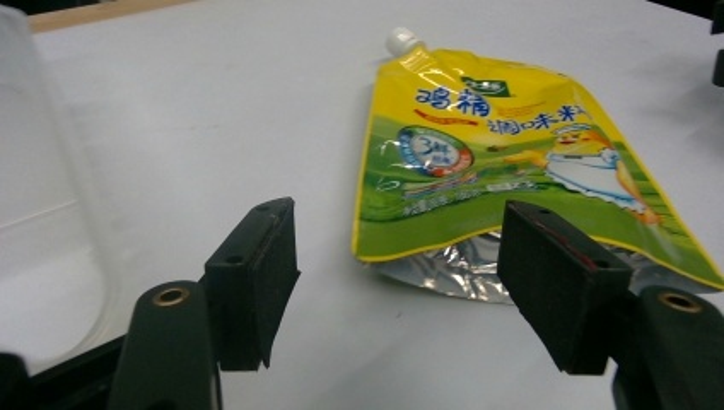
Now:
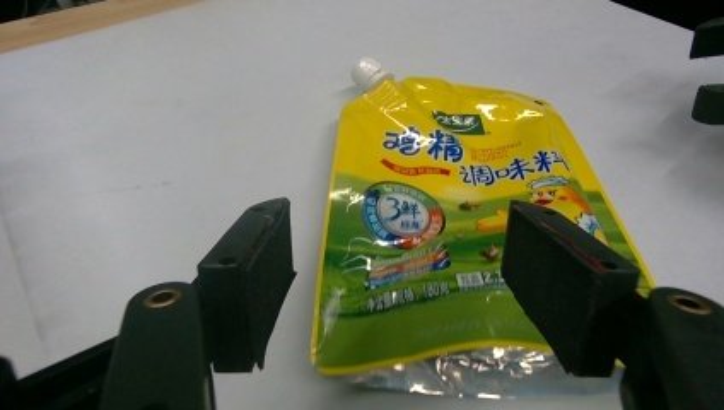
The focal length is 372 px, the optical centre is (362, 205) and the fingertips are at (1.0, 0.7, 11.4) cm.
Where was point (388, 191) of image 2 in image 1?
[420, 133]
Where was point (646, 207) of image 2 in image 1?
[668, 162]
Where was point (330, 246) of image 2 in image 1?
[368, 170]
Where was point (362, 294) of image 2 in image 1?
[399, 204]
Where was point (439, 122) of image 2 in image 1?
[468, 85]
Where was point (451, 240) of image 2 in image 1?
[480, 169]
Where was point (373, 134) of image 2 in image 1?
[406, 89]
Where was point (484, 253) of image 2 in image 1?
[511, 173]
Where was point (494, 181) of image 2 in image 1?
[519, 131]
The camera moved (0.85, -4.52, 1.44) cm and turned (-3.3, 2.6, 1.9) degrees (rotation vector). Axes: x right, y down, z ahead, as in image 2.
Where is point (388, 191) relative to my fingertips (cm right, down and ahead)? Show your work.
Match in image 1: (420, 133)
Lens distortion: small
Corrected for the turn = (420, 133) rotated by (3.3, -2.6, -1.9) degrees = (401, 109)
Parallax in y = 109 − 191 = -82 px
Pixels from centre = 109 − 205 = -96 px
Depth = (focal length × move down − pixels from centre × move ahead) ÷ parallax = (372 × (-4.52) − (-96) × 1.44) ÷ (-82) = (-1681.44 − (-138.24)) ÷ (-82) = -1543.2 ÷ (-82) = 18.8 cm
Right of the camera = (x − centre x) × depth ÷ focal length = (388 − 362) × 18.8 ÷ 372 = 1.3 cm
Down from the camera = (y − centre y) × depth ÷ focal length = (191 − 205) × 18.8 ÷ 372 = -0.7 cm
Offset = (right, down, depth) − fingertips = (1.3, -0.7, 18.8) − (1.0, 0.7, 11.4) = (0.3, -1.4, 7.4) cm
Would closing now pinch that exact spot? no
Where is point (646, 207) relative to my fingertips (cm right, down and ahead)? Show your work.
Match in image 1: (668, 162)
Lens distortion: small
Corrected for the turn = (668, 162) rotated by (3.3, -2.6, -1.9) degrees = (641, 132)
Parallax in y = 132 − 207 = -75 px
Pixels from centre = 132 − 205 = -73 px
Depth = (focal length × move down − pixels from centre × move ahead) ÷ parallax = (372 × (-4.52) − (-73) × 1.44) ÷ (-75) = (-1681.44 − (-105.12)) ÷ (-75) = -1576.32 ÷ (-75) = 21.0 cm
Right of the camera ≈ 16.2 cm
Down from the camera ≈ 0.1 cm
Offset = (right, down, depth) − fingertips = (16.2, 0.1, 21.0) − (1.0, 0.7, 11.4) = (15.2, -0.6, 9.6) cm
Would closing now pinch that exact spot? no
